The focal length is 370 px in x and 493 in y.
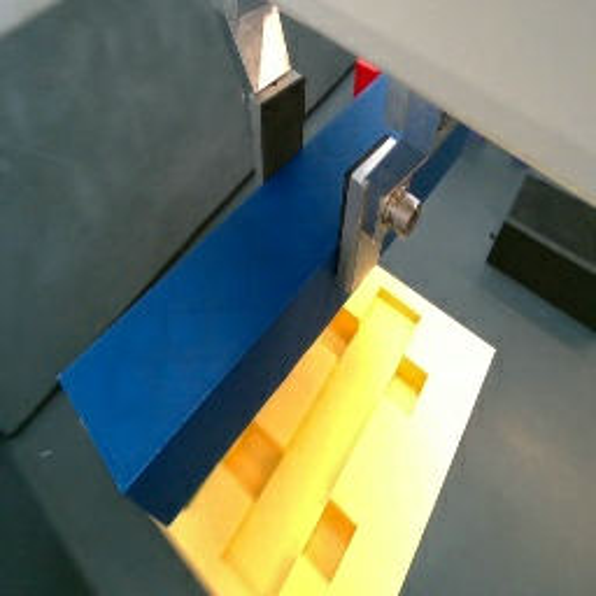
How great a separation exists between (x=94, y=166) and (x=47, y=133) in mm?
42

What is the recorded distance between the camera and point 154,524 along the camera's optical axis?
0.29 metres

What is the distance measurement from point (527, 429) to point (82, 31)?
497 mm

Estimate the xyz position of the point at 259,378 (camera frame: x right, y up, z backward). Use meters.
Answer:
(-0.011, -0.019, -0.122)

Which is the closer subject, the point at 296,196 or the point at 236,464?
the point at 296,196

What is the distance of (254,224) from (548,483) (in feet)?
1.01

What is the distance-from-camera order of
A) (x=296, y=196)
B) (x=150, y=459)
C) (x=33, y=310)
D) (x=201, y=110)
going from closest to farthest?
(x=150, y=459)
(x=296, y=196)
(x=33, y=310)
(x=201, y=110)

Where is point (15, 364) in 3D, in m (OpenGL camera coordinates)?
(-0.246, -0.043, -0.321)

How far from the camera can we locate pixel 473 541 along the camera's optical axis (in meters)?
0.28

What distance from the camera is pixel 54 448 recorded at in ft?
1.06

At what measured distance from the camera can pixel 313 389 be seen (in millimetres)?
281

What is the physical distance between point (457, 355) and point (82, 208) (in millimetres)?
355

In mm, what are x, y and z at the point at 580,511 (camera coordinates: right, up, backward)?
(229, -125, -286)

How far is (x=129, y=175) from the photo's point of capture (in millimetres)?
374

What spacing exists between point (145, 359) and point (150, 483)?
0.03m

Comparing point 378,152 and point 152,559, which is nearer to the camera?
point 378,152

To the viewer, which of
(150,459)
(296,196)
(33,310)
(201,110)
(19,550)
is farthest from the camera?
(201,110)

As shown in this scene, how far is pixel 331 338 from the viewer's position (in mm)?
325

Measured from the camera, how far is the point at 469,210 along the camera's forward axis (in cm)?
42.7

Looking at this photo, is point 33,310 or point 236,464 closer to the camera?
point 236,464

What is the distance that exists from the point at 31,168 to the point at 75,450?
195 millimetres

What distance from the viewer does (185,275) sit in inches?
4.71

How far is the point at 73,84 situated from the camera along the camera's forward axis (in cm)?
34.7
